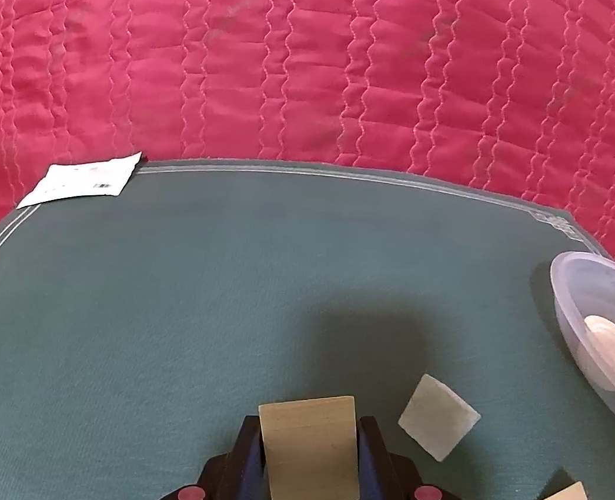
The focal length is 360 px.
[request] distance from camera to the green mat at 136,331?
[reply] 19.4 centimeters.
[request] Straight-line distance, the green mat at 136,331 to the pale wooden tile at 309,451?
[reply] 14.0 centimeters.
[request] nearer the camera? the spot at 298,342 or the spot at 321,203
[reply] The spot at 298,342.
[request] The spot at 174,407 or the pale wooden tile at 309,451, which one's closer?
[reply] The pale wooden tile at 309,451.
[request] What's the distance from my viewpoint to the spot at 107,475?
[reply] 11.8 centimeters.
